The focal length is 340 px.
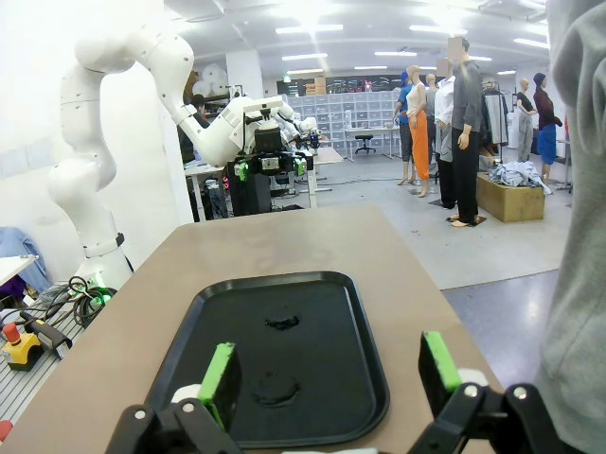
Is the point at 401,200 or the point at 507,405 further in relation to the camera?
the point at 401,200

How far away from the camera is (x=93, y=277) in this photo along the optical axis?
75.7 centimetres

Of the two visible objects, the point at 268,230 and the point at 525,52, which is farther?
the point at 525,52

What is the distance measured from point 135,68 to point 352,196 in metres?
3.272

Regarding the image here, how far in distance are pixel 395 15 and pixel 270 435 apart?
16.418 ft

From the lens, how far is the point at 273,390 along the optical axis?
1.152 feet

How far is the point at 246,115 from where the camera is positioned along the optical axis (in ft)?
2.041

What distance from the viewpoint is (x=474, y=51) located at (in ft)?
16.419

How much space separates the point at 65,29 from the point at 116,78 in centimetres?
52.8

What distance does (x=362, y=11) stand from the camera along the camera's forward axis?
369.8cm

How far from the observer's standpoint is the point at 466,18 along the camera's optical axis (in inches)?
148.13

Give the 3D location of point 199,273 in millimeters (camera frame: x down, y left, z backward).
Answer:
(71, 206, -651)

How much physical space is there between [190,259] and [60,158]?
1.600 meters

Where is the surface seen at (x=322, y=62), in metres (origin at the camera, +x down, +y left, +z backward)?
(-3.044, -0.342, -5.335)

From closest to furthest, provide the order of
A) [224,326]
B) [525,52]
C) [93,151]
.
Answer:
[224,326] → [93,151] → [525,52]

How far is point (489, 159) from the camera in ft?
12.557

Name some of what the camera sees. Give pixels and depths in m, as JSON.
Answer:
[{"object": "tray", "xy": [368, 379], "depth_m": 0.352}]

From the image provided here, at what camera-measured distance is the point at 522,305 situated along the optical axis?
5.987 ft
